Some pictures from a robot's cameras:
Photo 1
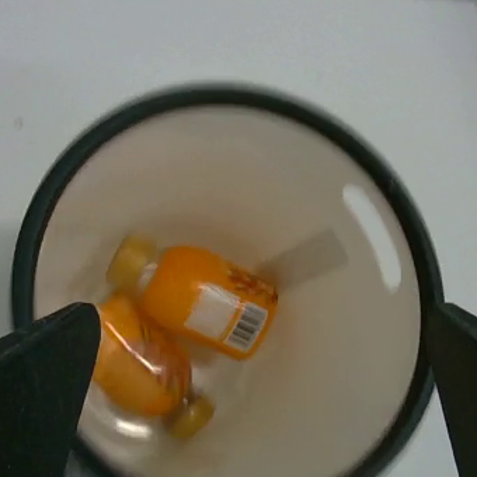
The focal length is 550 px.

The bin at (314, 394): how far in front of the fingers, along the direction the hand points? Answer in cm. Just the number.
5.2
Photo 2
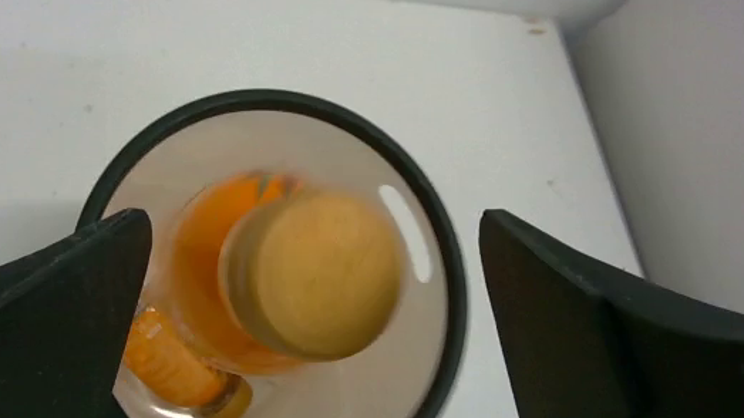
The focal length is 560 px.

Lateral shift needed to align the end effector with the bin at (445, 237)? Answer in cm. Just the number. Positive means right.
6.6
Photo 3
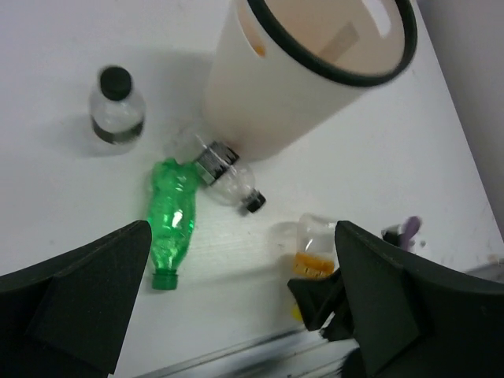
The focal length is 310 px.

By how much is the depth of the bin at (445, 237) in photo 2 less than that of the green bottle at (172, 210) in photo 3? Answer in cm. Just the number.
7.3
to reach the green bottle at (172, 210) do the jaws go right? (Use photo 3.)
no
